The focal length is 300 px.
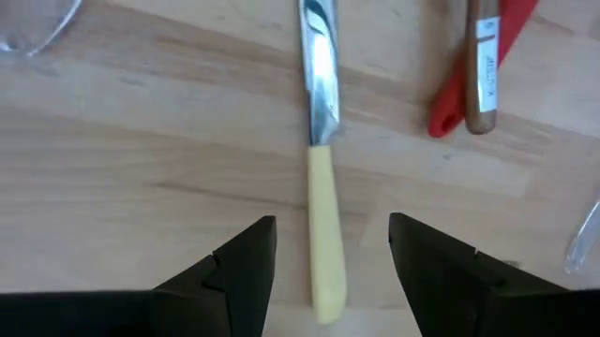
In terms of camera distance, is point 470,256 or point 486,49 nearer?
point 470,256

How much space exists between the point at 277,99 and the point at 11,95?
103 millimetres

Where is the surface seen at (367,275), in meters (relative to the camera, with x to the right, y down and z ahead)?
(0.040, 0.064, 0.187)

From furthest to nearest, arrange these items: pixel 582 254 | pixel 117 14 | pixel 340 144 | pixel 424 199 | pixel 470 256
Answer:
pixel 582 254 > pixel 424 199 > pixel 340 144 > pixel 117 14 > pixel 470 256

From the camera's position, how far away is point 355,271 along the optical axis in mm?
183

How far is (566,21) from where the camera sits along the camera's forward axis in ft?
0.491

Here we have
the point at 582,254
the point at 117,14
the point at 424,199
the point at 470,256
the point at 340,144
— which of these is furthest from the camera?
the point at 582,254

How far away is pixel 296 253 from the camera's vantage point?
0.558 feet

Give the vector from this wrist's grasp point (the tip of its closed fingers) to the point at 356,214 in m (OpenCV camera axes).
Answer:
(0.020, 0.005, 0.059)

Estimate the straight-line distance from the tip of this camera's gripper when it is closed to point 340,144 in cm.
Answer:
5.3

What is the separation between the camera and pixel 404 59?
0.462 feet

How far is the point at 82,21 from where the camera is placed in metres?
0.112

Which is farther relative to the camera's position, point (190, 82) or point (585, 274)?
point (585, 274)

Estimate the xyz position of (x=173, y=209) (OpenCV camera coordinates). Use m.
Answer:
(-0.062, 0.018, 0.146)

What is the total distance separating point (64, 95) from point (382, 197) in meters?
0.154

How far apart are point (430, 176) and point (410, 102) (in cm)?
4.5

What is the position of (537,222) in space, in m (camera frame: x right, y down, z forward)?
(0.156, 0.034, 0.199)

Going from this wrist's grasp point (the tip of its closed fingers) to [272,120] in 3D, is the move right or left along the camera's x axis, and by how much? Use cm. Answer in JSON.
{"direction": "left", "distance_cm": 2.4}

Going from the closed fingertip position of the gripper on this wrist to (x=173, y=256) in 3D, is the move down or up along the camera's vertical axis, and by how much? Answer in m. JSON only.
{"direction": "down", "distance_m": 0.025}

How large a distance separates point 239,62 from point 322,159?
59mm

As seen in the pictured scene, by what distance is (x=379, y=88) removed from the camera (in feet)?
0.471

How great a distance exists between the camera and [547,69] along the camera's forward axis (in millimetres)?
158

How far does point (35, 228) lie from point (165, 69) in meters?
0.096

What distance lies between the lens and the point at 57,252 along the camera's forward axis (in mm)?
143

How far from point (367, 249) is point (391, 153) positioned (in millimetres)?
60

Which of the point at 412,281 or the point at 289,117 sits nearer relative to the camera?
the point at 412,281

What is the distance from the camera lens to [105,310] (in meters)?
0.036
